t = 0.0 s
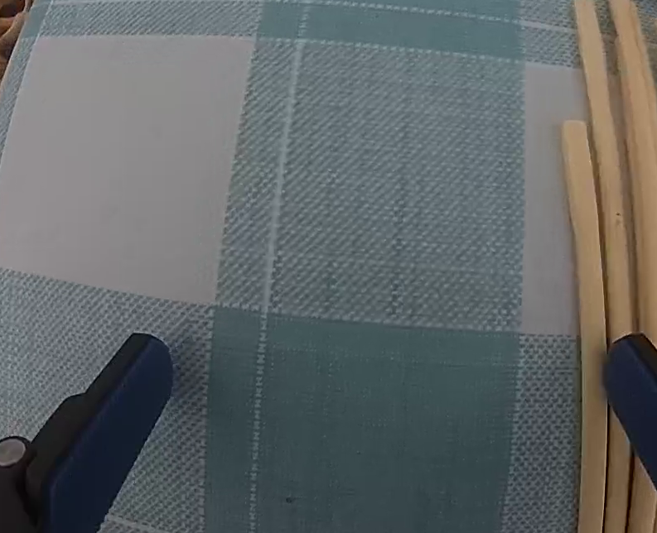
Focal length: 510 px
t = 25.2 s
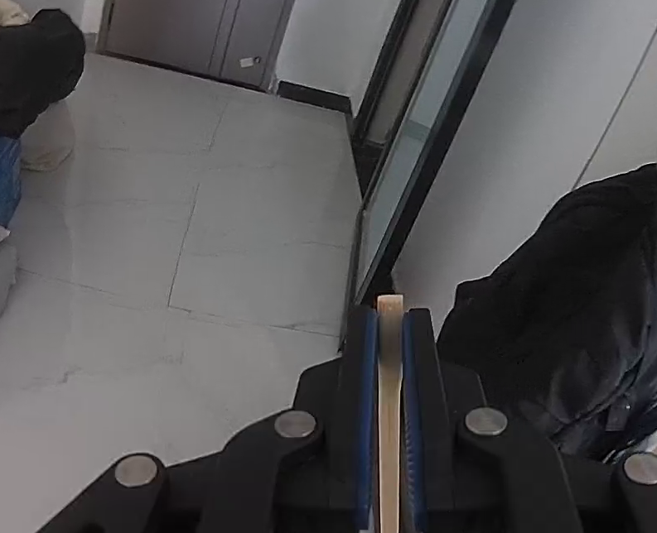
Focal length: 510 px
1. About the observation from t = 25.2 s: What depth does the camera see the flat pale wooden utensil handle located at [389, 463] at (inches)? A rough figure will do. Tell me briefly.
Around 5 inches.
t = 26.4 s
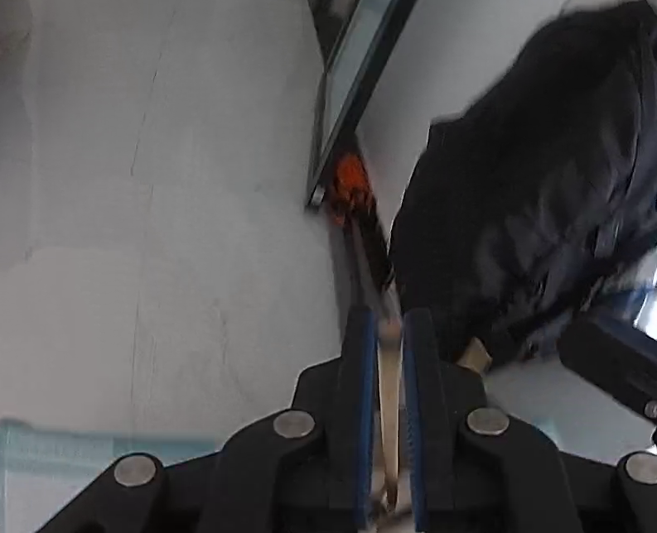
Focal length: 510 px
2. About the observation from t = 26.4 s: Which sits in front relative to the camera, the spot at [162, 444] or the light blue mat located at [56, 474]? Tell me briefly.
The light blue mat located at [56, 474] is nearer the lens.
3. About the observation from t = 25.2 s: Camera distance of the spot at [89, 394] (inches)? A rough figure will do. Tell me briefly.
It's 35 inches away.
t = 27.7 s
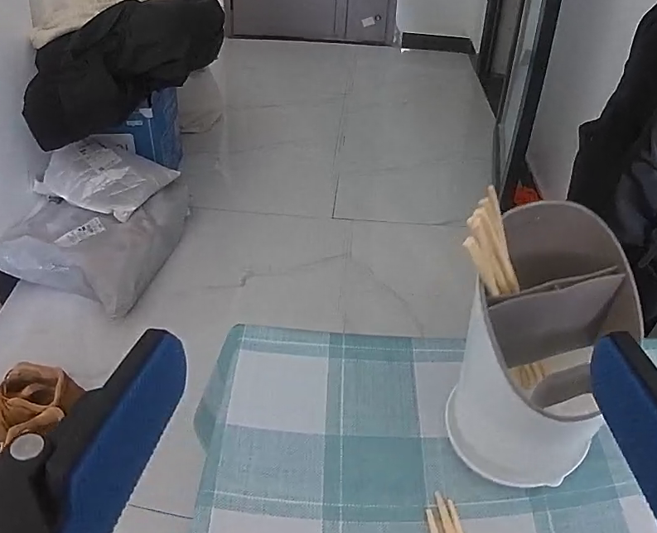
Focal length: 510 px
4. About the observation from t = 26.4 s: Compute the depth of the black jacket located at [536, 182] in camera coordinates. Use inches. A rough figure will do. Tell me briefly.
The depth is 16 inches.
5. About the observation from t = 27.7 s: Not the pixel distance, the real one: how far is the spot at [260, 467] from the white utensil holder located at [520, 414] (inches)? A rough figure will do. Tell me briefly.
Somewhere around 7 inches.
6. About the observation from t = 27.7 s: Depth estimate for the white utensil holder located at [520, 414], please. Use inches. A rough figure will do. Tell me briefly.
The depth is 11 inches.
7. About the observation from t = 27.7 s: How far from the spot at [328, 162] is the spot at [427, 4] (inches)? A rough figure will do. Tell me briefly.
Roughly 50 inches in a straight line.
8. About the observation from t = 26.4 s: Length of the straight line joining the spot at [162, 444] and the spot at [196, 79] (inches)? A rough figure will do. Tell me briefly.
I'd say 49 inches.
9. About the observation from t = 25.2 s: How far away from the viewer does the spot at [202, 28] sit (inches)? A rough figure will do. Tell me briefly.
Estimated at 82 inches.
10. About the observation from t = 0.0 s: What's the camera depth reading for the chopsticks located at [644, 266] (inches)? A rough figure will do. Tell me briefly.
It's about 4 inches away.
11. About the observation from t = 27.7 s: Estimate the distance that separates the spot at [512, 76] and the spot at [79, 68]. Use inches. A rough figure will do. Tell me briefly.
My estimate is 49 inches.
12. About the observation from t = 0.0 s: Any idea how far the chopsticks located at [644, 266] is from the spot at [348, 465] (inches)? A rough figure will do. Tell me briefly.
I'd say 3 inches.
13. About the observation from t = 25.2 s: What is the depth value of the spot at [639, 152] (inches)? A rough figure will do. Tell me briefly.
It's 21 inches away.
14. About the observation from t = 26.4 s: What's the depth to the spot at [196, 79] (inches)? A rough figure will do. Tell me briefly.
Close to 53 inches.
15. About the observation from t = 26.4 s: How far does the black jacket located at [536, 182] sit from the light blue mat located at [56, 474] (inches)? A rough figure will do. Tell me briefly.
Somewhere around 17 inches.
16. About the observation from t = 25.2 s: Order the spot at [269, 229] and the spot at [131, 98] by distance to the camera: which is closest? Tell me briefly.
The closer one is the spot at [269, 229].
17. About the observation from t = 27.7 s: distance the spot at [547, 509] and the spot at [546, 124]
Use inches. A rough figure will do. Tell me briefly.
Estimated: 44 inches.
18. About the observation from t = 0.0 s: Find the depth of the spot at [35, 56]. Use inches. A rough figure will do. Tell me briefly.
Maybe 5 inches.
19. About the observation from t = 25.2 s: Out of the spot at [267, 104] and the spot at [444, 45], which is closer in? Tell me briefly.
The spot at [444, 45].
